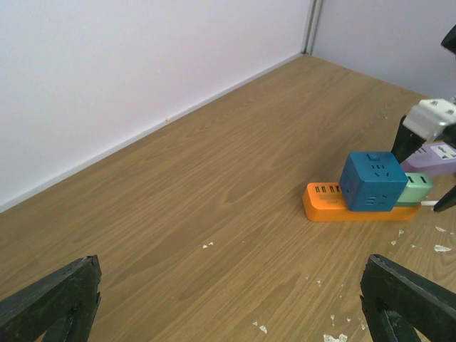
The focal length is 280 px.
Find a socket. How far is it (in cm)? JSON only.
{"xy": [372, 182], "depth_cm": 33.9}
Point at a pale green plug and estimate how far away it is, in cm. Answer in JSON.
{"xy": [418, 187], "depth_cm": 35.6}
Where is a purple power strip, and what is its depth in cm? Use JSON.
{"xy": [434, 159], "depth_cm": 45.7}
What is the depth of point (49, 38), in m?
0.368
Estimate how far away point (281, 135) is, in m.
0.549
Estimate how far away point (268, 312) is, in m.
0.320
